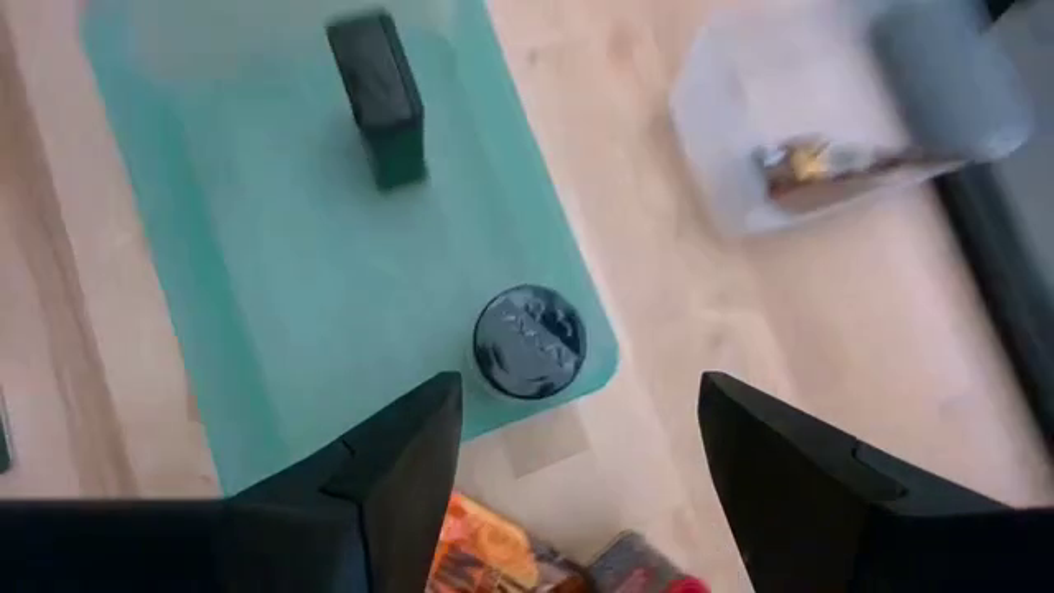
1. What is the camera-frame offset (left/right, up/down, forward/back) of the block seen at (377, 96) relative to the jar seen at (527, 343)?
6.8cm left, 10.9cm up, 3.7cm forward
2. is a 2cm opening between the fingers wide enough for the jar? Answer yes or no.
no
